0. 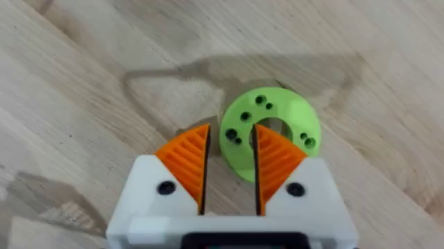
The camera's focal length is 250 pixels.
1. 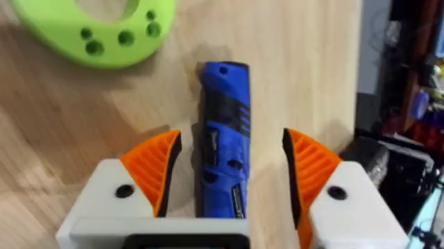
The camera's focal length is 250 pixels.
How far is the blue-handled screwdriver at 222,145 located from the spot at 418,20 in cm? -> 114.7 cm
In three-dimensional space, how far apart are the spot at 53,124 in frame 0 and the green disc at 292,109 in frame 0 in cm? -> 21.9 cm
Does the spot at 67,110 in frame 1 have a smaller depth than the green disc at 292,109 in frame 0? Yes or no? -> yes
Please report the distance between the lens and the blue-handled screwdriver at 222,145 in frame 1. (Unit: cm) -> 21.7 cm
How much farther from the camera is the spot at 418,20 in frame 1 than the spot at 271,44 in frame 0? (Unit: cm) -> 75.0 cm
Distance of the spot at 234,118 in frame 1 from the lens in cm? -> 21.5 cm
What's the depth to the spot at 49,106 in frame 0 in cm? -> 23.4 cm
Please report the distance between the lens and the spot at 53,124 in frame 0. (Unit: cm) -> 23.6 cm
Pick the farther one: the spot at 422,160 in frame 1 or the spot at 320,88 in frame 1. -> the spot at 422,160 in frame 1
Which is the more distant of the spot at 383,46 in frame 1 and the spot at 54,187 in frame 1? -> the spot at 383,46 in frame 1
